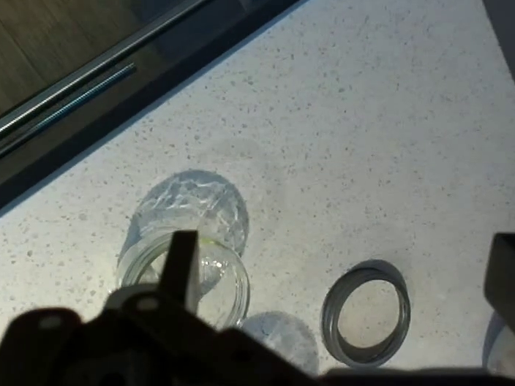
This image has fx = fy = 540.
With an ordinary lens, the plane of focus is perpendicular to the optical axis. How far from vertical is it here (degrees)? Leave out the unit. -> 62
